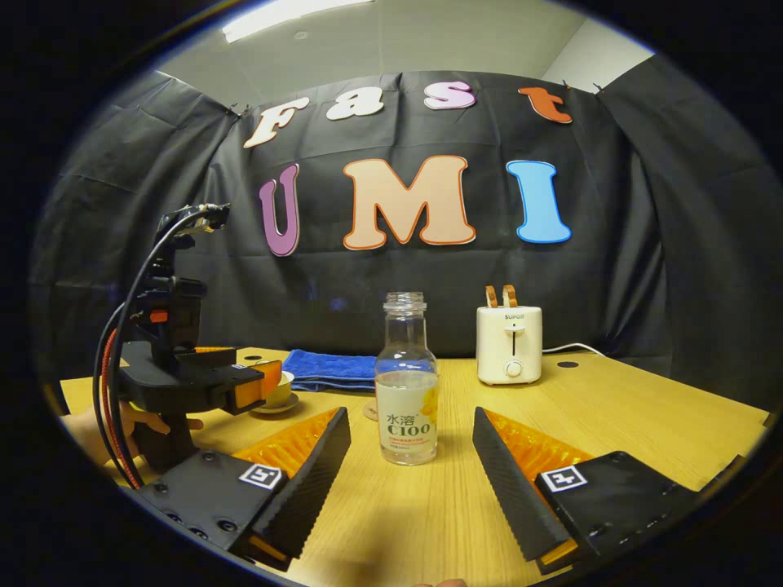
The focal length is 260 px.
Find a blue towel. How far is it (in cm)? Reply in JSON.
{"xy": [325, 372], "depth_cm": 46.6}
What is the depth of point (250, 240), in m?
0.768
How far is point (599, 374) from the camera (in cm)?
45.2
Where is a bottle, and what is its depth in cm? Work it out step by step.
Pixel: (404, 364)
Edges: (375, 379), (437, 379)
Apparent size = 437 − 375 = 62 px
True size ≈ 5.7 cm
Distance from the camera = focal length × true size / apparent size = 260 × 5.7 / 62 = 23.9 cm
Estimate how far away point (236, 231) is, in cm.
77.8
